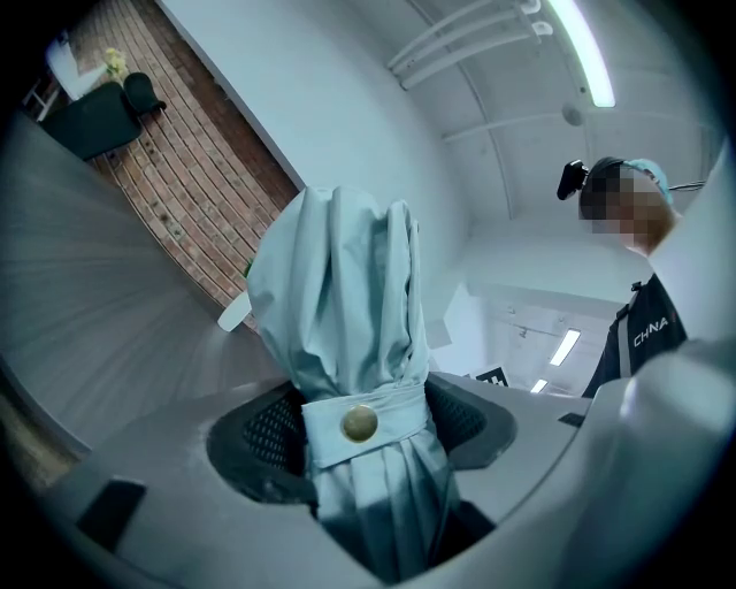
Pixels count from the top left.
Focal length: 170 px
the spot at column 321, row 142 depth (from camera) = 0.722 metres
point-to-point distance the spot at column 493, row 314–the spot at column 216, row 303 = 3.693 metres
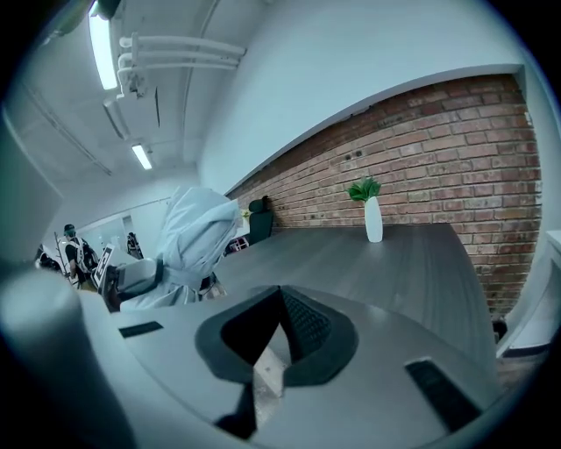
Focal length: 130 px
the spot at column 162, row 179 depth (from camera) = 3.194 metres
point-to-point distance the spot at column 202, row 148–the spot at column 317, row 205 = 3.296 metres
